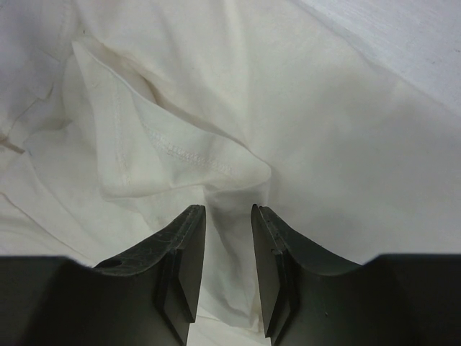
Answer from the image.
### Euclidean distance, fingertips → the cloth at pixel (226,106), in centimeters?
5.8 centimeters

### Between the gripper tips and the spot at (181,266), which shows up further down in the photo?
the spot at (181,266)

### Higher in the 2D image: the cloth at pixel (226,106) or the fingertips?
the cloth at pixel (226,106)

